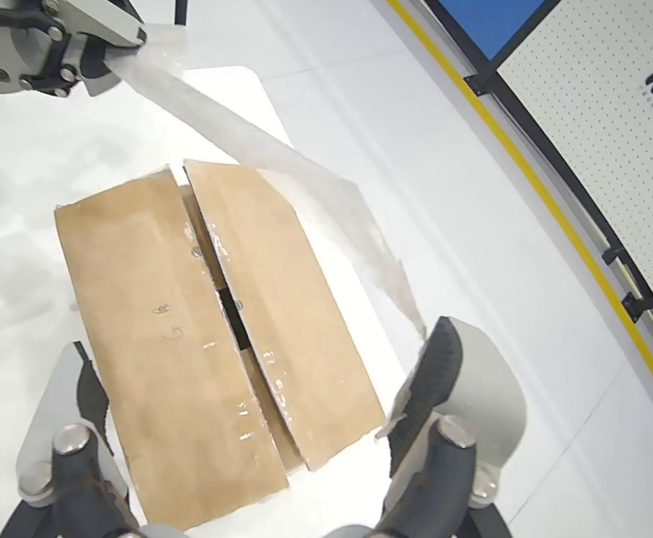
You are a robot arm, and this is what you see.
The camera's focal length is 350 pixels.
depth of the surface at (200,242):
32 cm
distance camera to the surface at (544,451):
137 cm
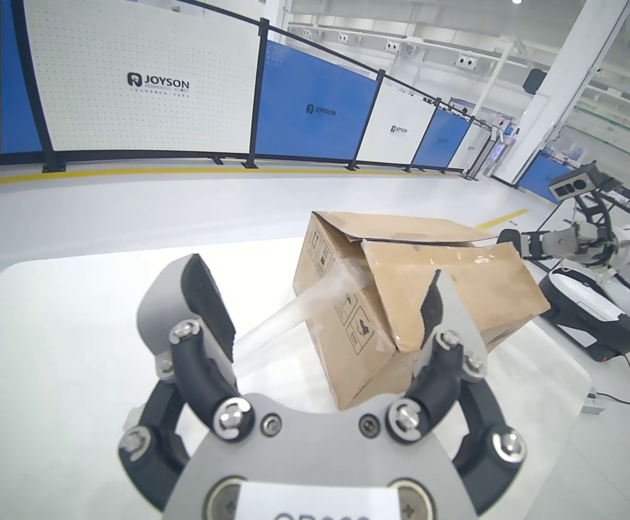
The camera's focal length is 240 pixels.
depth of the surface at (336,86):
235 cm
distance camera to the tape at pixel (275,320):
26 cm
